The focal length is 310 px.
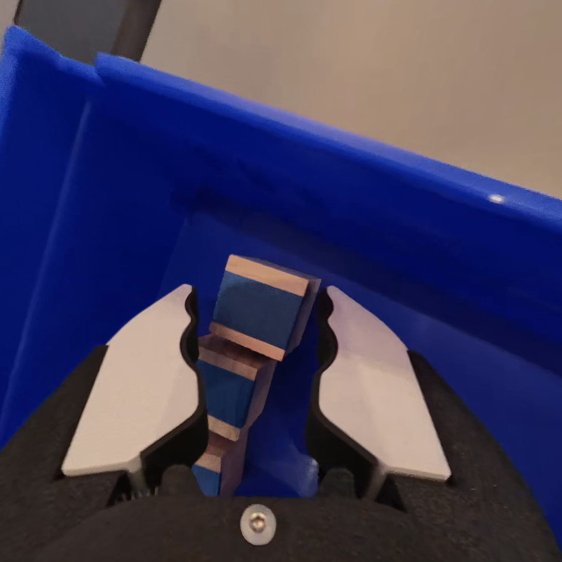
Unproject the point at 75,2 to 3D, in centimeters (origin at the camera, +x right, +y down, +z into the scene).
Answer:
(-13.6, -18.2, 21.2)

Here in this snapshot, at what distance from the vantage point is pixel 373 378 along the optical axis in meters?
0.082

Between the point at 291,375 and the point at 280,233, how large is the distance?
3.18 inches

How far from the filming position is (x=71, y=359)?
6.04 inches

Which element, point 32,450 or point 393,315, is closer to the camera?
point 32,450

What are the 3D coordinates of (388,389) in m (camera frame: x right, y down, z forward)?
(0.027, 0.028, 0.079)

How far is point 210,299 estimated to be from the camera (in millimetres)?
187

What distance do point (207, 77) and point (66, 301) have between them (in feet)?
0.484

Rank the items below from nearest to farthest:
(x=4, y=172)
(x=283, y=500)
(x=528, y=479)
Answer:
(x=283, y=500) < (x=4, y=172) < (x=528, y=479)

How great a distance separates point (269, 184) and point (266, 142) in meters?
0.035

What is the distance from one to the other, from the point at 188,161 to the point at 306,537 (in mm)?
140

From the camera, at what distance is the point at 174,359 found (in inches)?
3.27

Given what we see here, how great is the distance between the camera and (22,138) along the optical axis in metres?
0.101

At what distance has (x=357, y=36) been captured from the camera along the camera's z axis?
167mm

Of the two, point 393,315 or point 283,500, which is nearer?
point 283,500

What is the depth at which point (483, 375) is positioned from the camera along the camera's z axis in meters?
0.150

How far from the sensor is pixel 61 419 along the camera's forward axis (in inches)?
2.50

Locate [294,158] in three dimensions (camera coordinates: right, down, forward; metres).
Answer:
(0.003, -0.031, 0.084)

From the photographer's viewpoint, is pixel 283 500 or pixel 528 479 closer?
pixel 283 500

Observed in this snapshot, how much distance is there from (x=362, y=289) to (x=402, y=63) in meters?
0.109

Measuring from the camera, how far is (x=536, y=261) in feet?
0.254

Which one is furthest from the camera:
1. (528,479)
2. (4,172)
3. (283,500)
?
(528,479)

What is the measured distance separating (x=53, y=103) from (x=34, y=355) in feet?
0.345
